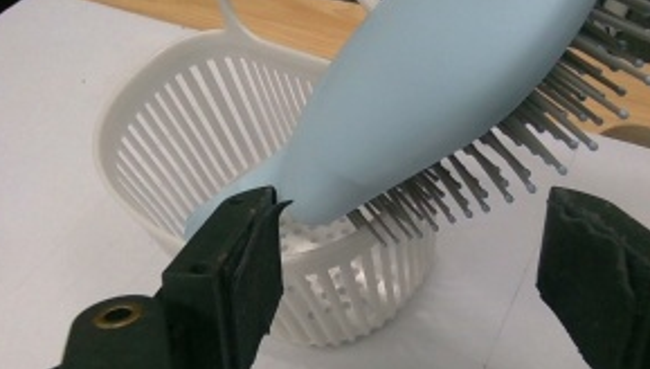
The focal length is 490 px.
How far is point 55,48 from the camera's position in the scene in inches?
17.18

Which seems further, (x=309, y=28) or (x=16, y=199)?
(x=309, y=28)

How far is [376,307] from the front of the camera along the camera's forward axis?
0.655 feet

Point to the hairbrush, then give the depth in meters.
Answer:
(459, 66), 0.086 meters

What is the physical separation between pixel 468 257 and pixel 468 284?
15 millimetres

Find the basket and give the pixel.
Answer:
(176, 133)

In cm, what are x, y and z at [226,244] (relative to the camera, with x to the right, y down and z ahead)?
(-1.6, 1.0, 8.2)

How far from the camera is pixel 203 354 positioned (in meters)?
0.075

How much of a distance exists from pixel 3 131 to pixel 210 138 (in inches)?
8.40

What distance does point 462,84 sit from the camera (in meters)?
0.086

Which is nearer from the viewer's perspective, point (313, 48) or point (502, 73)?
point (502, 73)

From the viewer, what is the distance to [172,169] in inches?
9.50

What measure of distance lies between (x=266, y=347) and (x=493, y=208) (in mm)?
134

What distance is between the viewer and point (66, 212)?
311 mm

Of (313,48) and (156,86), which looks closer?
(156,86)

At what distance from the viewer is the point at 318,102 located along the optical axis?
0.443 feet

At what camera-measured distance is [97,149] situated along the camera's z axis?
0.193 m

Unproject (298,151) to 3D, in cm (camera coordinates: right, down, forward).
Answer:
(-0.7, -0.9, 14.1)

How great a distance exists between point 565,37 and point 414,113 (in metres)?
0.030
